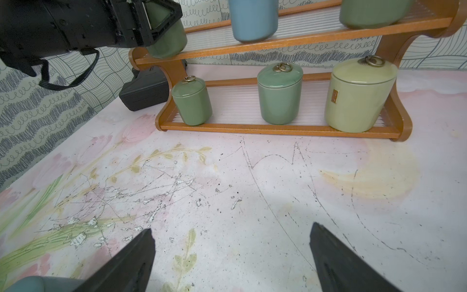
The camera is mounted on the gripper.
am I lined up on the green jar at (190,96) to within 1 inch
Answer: no
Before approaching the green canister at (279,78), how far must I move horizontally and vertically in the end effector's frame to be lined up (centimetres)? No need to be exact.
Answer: 8 centimetres to the right / 5 centimetres up
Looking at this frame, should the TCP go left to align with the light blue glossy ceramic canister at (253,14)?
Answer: no
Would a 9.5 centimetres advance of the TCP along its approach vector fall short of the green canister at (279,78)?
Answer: yes
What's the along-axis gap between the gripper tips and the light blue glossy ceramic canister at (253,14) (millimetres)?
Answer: 219 millimetres
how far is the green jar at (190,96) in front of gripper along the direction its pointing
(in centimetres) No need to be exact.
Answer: 27 centimetres
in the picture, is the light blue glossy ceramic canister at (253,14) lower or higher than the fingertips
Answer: higher
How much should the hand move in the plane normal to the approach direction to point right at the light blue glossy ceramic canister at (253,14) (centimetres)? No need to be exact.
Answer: 3 centimetres to the right / 14 centimetres up
